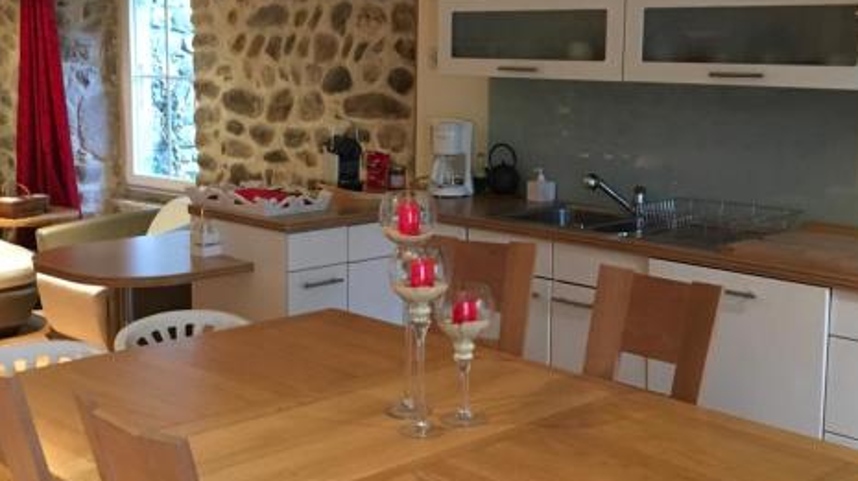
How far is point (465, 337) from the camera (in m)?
2.250
